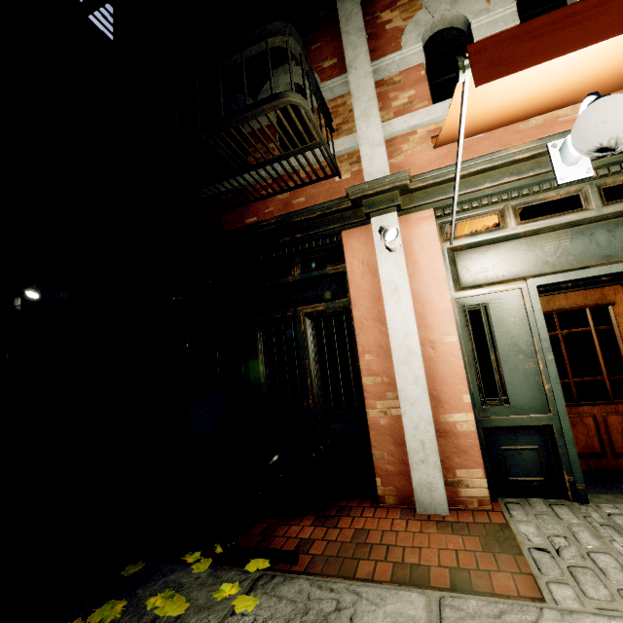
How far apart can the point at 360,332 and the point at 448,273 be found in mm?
1172

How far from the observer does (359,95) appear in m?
3.79

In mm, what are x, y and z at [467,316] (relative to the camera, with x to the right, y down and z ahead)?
(1699, 58, 3387)

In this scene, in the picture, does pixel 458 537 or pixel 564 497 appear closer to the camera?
pixel 458 537

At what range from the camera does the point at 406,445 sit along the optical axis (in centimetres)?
327

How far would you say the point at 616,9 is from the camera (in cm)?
139

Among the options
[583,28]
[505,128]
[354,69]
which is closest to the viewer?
[583,28]

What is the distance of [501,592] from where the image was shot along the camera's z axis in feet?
6.38

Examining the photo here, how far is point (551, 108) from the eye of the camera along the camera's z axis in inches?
119

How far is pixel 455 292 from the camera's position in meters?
3.41

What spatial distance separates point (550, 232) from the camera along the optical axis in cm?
324

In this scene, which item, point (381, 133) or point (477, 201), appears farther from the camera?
point (381, 133)

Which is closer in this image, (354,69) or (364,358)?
(364,358)

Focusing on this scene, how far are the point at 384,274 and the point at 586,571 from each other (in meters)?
2.69

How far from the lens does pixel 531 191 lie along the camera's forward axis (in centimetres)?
321

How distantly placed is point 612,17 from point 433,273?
219cm

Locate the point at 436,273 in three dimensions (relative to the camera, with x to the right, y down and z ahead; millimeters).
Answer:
(1358, -418, 3383)

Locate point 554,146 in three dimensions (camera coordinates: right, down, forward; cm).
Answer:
(171, -116, 220)

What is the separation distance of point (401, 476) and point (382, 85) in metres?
4.58

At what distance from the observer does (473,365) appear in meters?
3.32

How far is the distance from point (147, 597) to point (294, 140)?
4075 mm

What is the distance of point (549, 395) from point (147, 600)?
3763mm

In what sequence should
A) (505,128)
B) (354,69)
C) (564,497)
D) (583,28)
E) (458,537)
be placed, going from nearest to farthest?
(583,28) → (458,537) → (564,497) → (505,128) → (354,69)
